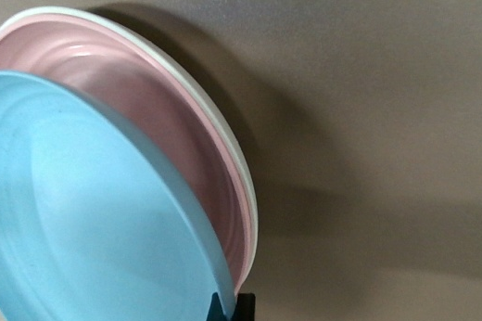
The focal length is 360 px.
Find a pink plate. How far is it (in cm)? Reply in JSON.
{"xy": [158, 108], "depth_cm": 17.5}
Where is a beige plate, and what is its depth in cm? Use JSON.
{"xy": [234, 147], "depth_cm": 15.4}
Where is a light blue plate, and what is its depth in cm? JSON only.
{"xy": [81, 242], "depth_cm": 19.4}
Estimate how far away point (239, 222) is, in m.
0.180
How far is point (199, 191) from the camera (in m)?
0.185
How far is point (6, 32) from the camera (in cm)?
17.8
